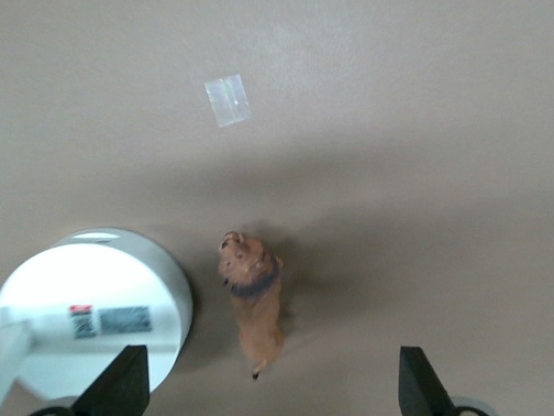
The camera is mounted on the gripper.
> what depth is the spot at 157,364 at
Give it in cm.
29.2
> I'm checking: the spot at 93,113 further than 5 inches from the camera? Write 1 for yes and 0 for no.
1
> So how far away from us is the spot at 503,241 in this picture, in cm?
30.3
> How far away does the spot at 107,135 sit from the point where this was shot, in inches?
11.3
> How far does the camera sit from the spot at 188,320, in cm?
30.4
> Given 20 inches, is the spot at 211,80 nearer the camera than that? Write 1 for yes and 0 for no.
1
